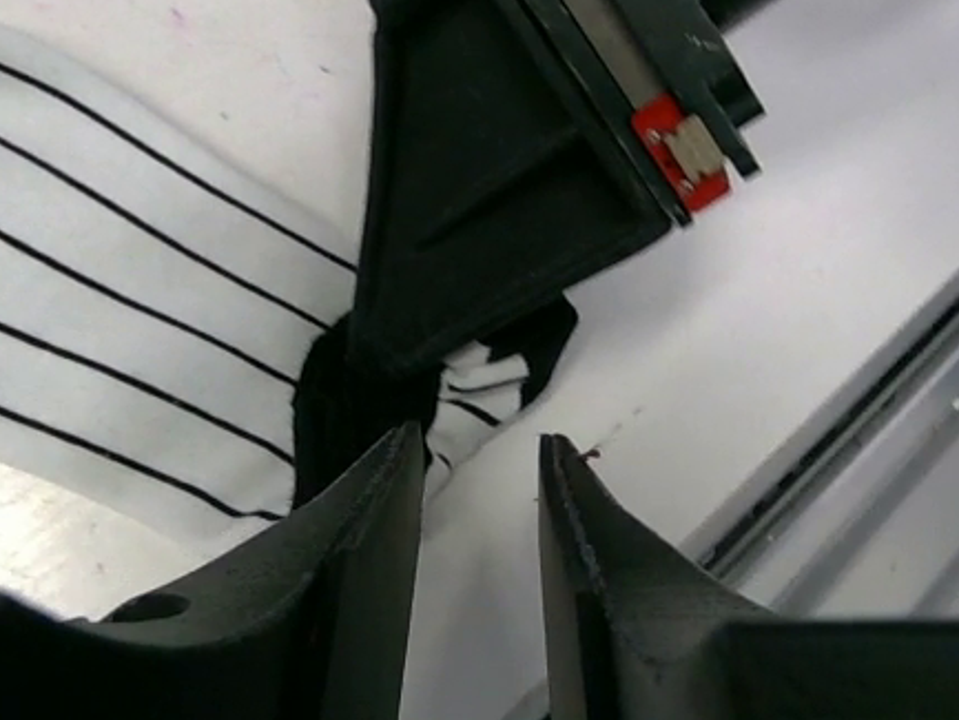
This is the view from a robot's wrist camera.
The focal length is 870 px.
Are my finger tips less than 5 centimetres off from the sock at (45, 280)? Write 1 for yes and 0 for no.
0

